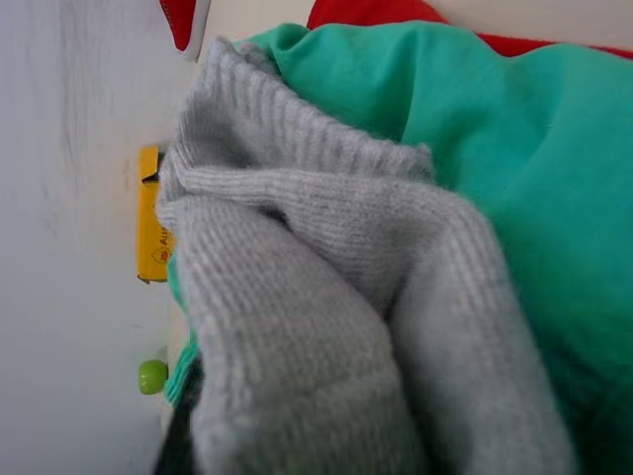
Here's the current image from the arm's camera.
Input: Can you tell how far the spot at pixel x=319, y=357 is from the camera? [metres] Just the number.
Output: 0.076
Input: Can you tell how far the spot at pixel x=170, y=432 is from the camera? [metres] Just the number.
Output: 0.069
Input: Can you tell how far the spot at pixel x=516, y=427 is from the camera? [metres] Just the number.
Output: 0.069
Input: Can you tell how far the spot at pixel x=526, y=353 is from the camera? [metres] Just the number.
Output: 0.077
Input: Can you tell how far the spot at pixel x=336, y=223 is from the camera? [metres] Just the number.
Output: 0.068
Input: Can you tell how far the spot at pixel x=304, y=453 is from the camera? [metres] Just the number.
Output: 0.063
